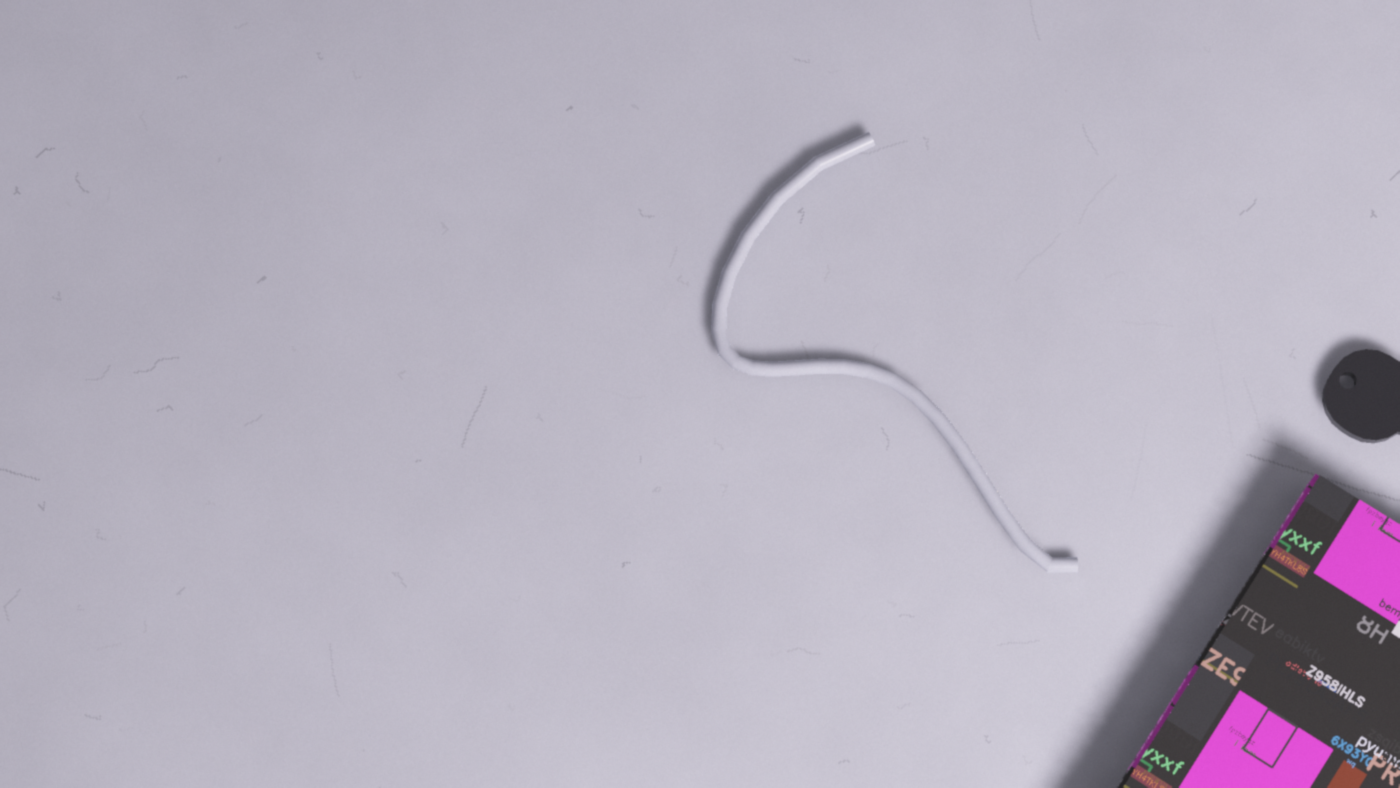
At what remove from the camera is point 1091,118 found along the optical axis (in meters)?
0.868

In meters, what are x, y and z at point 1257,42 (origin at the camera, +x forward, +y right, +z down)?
(0.872, 0.132, -0.083)

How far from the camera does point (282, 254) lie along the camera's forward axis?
2.839ft

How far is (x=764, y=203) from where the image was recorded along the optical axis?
863 mm

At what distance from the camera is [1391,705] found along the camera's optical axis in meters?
0.823

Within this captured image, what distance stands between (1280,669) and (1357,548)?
3.3 cm

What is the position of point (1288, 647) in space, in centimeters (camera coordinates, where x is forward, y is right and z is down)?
(82.7, 13.2, 5.7)

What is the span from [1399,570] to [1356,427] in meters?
0.037

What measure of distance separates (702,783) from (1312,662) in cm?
14.0

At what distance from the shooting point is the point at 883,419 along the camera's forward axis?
85.4 centimetres

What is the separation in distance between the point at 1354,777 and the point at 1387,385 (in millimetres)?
93

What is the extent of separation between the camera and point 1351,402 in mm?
849

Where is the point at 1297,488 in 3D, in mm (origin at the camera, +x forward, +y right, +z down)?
(849, 138, 22)

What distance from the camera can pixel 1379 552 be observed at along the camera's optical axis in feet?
2.726

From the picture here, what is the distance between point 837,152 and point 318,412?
5.36 inches

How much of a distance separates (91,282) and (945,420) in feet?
0.667

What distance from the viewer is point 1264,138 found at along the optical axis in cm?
86.7

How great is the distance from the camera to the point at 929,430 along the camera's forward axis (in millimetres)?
853
